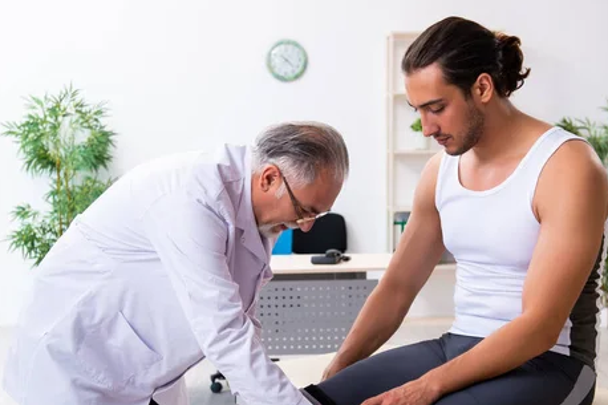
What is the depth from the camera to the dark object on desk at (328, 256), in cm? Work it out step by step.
Edges: (310, 259), (350, 257)
Real span parallel to the image plane ≈ 17.0 cm
Span in the image = √((350 - 310)² + (259 - 257)²) = 40 px
Focal length ≈ 880 px
Distance from the camera = focal length × real span / span in the image = 880 × 17.0 / 40 = 374.0 cm
